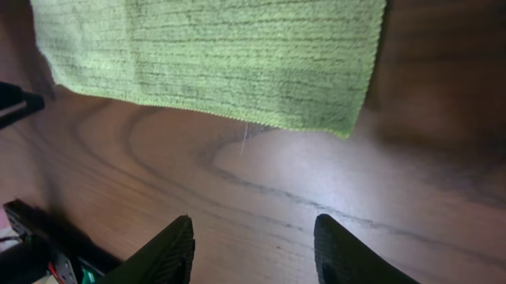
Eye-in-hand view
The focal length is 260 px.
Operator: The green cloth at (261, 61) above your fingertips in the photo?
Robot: Yes.
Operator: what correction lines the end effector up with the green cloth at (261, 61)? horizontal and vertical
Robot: Right 0.5 centimeters / up 5.3 centimeters.
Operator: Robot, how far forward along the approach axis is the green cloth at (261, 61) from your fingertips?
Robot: 6.6 centimeters.
